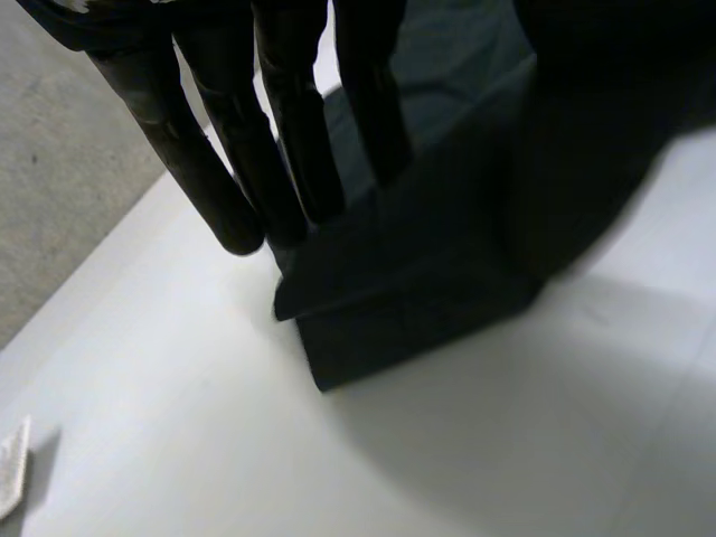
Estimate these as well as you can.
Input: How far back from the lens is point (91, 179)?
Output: Roughly 48.3 cm
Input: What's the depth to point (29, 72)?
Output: Roughly 43.1 cm
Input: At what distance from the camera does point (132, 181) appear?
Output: Roughly 50.7 cm
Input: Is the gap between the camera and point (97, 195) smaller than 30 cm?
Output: No
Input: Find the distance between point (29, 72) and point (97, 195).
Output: Roughly 13.0 cm
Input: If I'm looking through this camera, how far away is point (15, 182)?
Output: Roughly 44.5 cm
